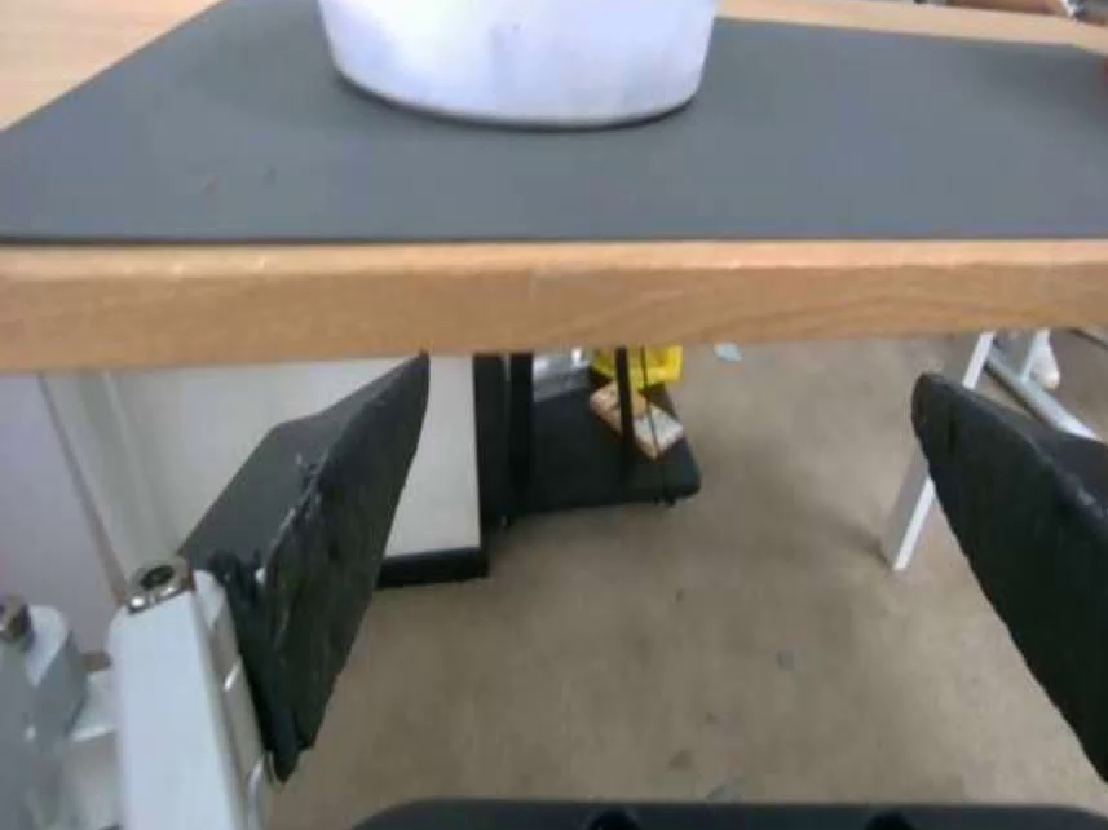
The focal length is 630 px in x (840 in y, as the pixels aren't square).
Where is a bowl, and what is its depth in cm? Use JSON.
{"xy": [517, 16], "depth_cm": 26.6}
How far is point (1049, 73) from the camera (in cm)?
54.7
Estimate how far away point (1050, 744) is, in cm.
100.2
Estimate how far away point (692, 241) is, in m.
0.211
